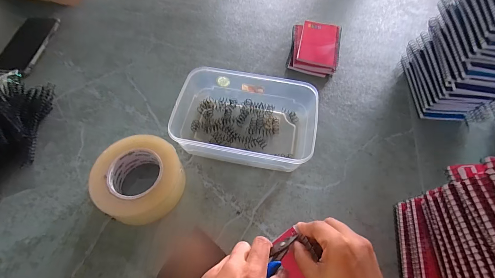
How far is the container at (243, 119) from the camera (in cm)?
48.2
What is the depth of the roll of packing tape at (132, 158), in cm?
42.2
